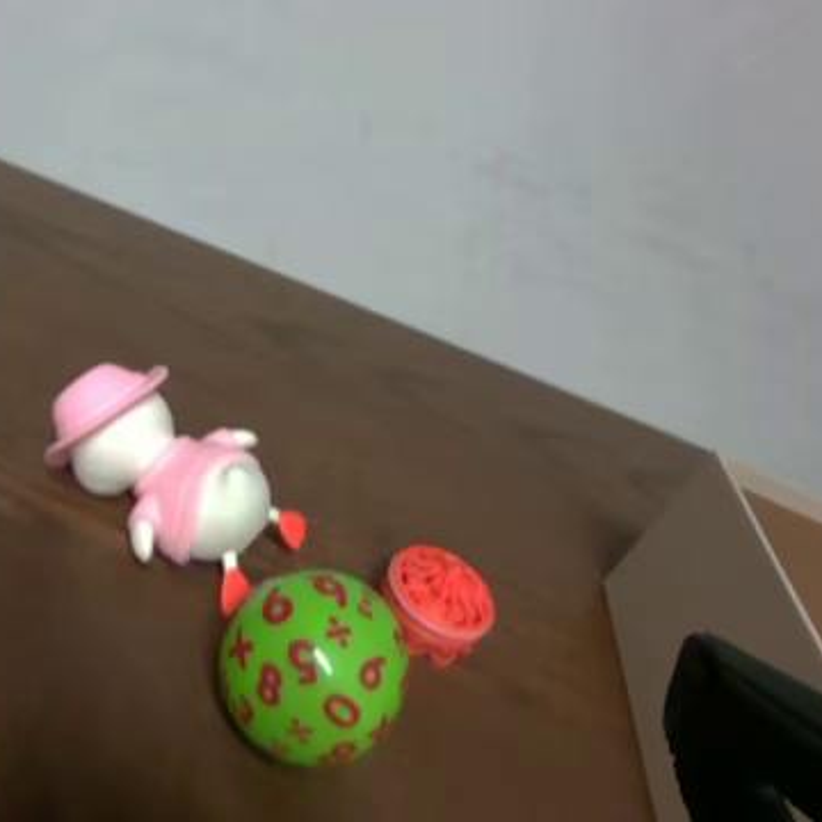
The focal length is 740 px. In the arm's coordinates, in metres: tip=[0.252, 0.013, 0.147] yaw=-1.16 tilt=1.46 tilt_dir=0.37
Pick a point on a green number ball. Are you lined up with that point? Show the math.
Green number ball: pixel (311, 670)
Spot straight below the gripper: below the image
Offset right in the image ≈ 0.045 m
Offset up in the image ≈ 0.090 m
Image right, in the arm's axes = (cos(yaw), sin(yaw)) = (cos(-1.16), sin(-1.16)) = (0.399, -0.917)
Image up, in the arm's axes = (-sin(yaw), cos(yaw)) = (0.917, 0.399)
Move = offset right * image right + offset up * image up = 0.045 * (0.399, -0.917) + 0.090 * (0.917, 0.399) = (0.100, -0.005) m
Target = tip + move = (0.252, 0.013) + (0.100, -0.005) = (0.352, 0.008) m
Distance to move = sqrt(0.100^2 + (-0.005)^2) = 0.100 m
Lined up (within 0.02 m)? 0.100 >= 0.02, so no
